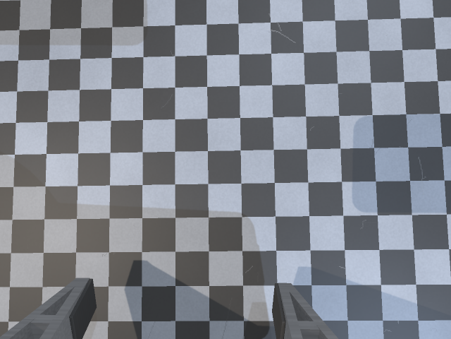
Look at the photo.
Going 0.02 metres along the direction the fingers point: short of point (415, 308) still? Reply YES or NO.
NO
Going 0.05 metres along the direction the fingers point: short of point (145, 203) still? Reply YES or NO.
NO
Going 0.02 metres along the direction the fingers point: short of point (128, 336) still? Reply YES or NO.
NO
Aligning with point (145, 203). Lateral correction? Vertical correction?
left: 0.016 metres, up: 0.016 metres
